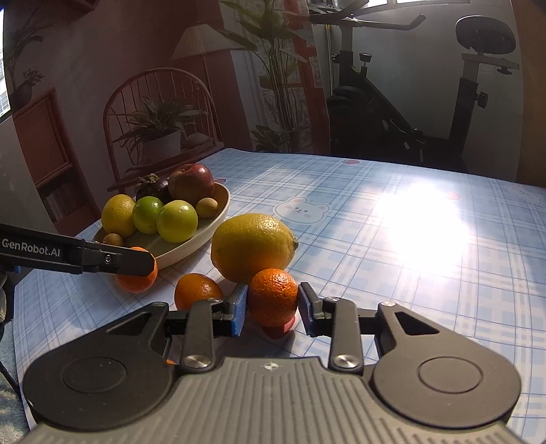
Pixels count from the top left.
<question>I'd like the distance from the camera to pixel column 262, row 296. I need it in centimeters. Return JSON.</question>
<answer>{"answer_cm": 12.8}</answer>
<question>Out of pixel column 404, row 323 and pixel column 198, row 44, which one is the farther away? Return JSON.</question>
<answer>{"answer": "pixel column 198, row 44"}</answer>
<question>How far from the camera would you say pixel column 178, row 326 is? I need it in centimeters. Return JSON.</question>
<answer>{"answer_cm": 8.4}</answer>
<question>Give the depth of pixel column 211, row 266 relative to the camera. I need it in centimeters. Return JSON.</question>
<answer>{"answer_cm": 24.5}</answer>
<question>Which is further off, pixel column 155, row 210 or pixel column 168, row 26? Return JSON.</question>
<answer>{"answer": "pixel column 168, row 26"}</answer>
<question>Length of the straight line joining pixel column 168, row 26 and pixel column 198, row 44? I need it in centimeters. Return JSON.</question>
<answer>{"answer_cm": 13.6}</answer>
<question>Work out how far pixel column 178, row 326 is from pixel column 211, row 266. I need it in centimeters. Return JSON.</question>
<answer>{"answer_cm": 16.2}</answer>
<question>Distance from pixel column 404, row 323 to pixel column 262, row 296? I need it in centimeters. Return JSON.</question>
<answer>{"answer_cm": 7.2}</answer>
